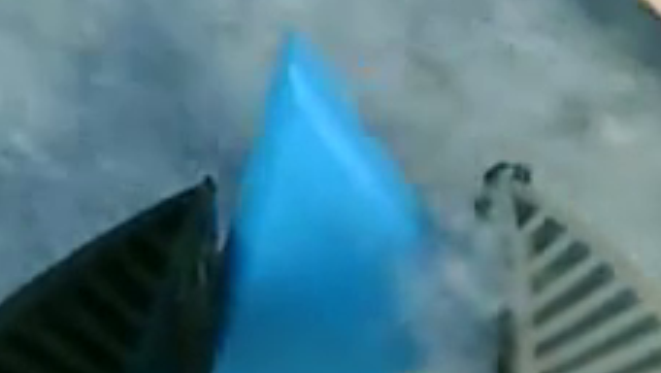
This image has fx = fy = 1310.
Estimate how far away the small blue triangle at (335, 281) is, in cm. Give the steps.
Physical size ~ 1.8 cm
Opposite edges: (228, 252), (411, 302)
Apparent size = sqrt((411 - 228)**2 + (302 - 252)**2) = 190 px
Distance = focal length * physical size / apparent size = 1310 * 1.8 / 190 = 12.4 cm
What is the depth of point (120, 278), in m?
0.112
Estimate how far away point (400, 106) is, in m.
0.142
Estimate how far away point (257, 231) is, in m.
0.125
